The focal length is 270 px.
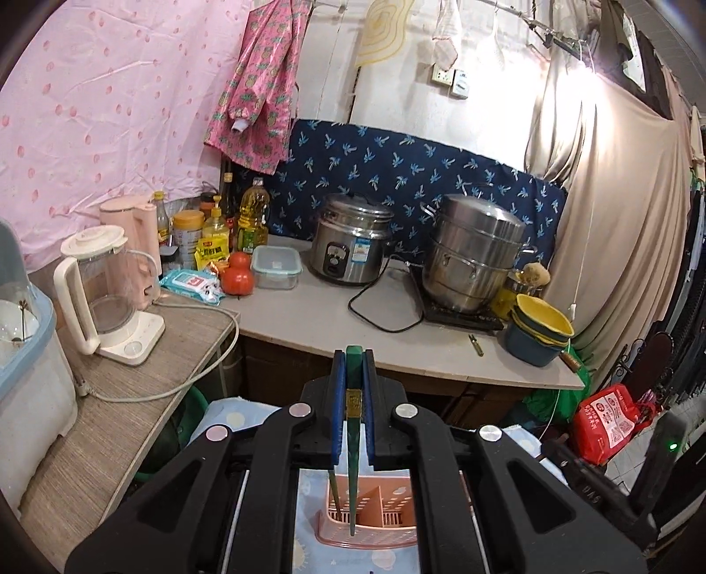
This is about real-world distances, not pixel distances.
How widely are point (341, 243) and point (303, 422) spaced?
737mm

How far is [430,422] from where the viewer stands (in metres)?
0.071

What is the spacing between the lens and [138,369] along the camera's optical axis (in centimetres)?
35.6

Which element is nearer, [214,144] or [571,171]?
[214,144]

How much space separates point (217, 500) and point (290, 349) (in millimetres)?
728

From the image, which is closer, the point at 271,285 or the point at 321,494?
the point at 321,494

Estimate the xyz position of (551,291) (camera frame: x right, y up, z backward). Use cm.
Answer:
(82.5, -1.8, -91.5)

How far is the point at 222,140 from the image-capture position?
2.376ft

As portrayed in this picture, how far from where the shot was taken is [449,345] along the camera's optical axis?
697 millimetres

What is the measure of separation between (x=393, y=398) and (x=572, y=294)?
3.950 ft

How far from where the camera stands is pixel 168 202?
2.366ft

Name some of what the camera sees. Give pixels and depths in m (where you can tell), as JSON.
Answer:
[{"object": "pink slotted utensil holder", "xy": [375, 523]}, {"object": "glass kettle", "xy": [106, 286]}, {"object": "rice cooker", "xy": [349, 238], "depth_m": 0.783}, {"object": "green chopstick", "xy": [353, 459]}]

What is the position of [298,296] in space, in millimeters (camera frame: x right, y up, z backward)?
(-157, -27, -758)

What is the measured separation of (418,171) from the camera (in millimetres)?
937

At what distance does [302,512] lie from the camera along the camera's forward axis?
0.286 metres

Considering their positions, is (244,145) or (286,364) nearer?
(286,364)

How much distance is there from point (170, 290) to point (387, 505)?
2.199 feet

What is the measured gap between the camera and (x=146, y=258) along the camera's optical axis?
438 mm
